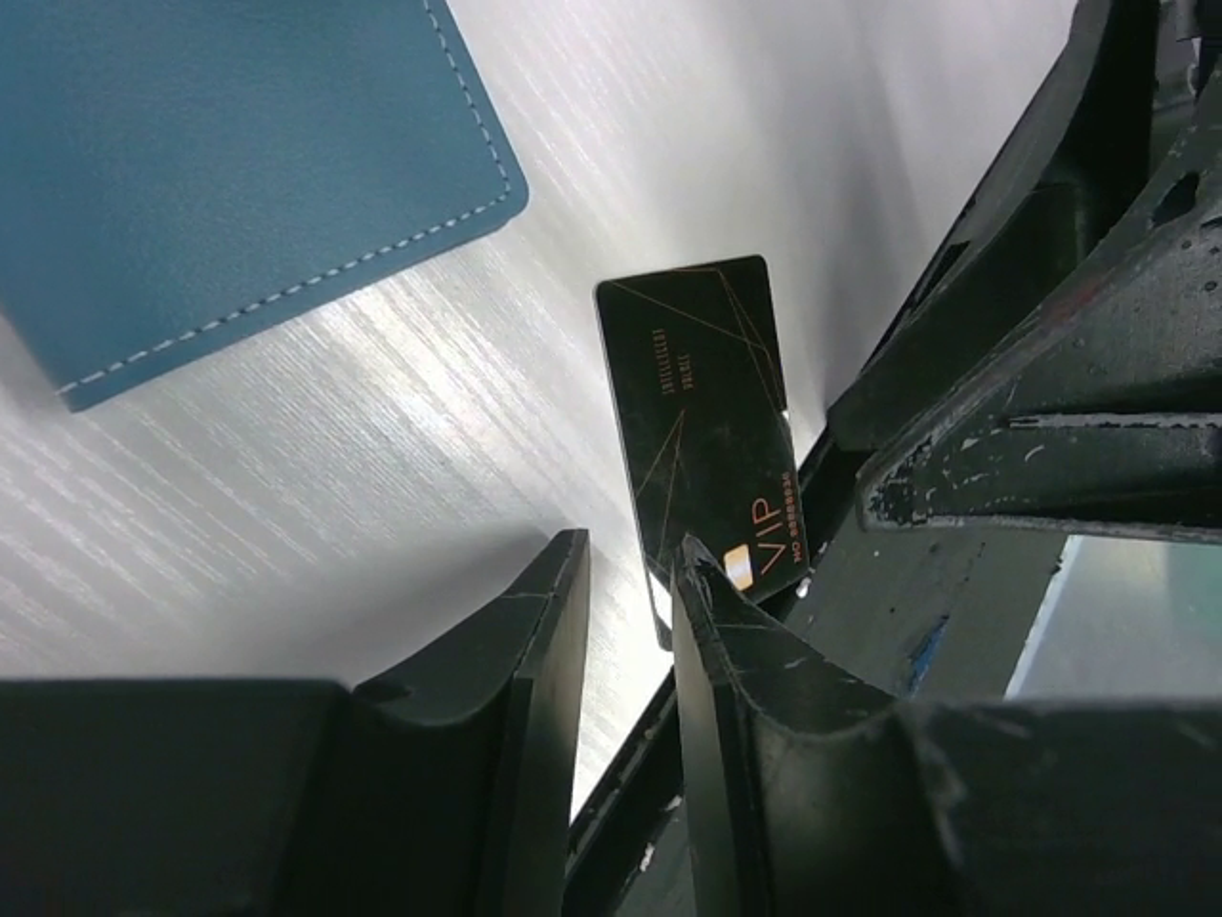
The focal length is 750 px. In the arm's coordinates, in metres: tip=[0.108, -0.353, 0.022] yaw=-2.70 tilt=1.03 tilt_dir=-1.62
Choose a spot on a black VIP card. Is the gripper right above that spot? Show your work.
Black VIP card: at (690, 333)
Where the gripper would land: (591, 549)
Error right in the image ≈ 0.026 m
Error up in the image ≈ 0.048 m
Image right, in the arm's axes = (cos(yaw), sin(yaw)) = (cos(-2.70), sin(-2.70)) = (-0.904, -0.427)
Image up, in the arm's axes = (-sin(yaw), cos(yaw)) = (0.427, -0.904)
Move = error right × image right + error up × image up = 0.026 × (-0.904, -0.427) + 0.048 × (0.427, -0.904) = (-0.003, -0.054) m
Goal = tip + move = (0.108, -0.353) + (-0.003, -0.054) = (0.105, -0.407) m
Length of the move = √((-0.003)² + (-0.054)²) = 0.054 m
Lined up (within 0.02 m)? 0.054 ≥ 0.02, so no
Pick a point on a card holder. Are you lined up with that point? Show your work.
Card holder: at (222, 163)
Where the gripper would land: (591, 549)
Error right in the image ≈ -0.074 m
Error up in the image ≈ 0.059 m
Image right, in the arm's axes = (cos(yaw), sin(yaw)) = (cos(-2.70), sin(-2.70)) = (-0.904, -0.427)
Image up, in the arm's axes = (-sin(yaw), cos(yaw)) = (0.427, -0.904)
Move = error right × image right + error up × image up = -0.074 × (-0.904, -0.427) + 0.059 × (0.427, -0.904) = (0.092, -0.022) m
Goal = tip + move = (0.108, -0.353) + (0.092, -0.022) = (0.200, -0.375) m
Length of the move = √(0.092² + (-0.022)²) = 0.095 m
Lined up (within 0.02 m)? 0.095 ≥ 0.02, so no
